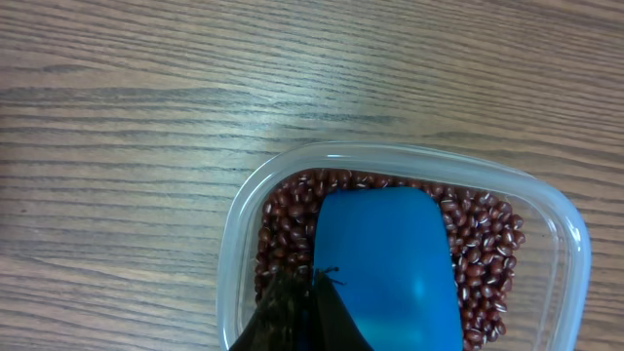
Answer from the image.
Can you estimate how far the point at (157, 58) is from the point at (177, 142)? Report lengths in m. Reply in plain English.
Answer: I get 0.051 m.
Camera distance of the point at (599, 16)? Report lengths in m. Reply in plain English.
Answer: Depth: 0.205 m.
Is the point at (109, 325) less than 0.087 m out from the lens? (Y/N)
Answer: N.
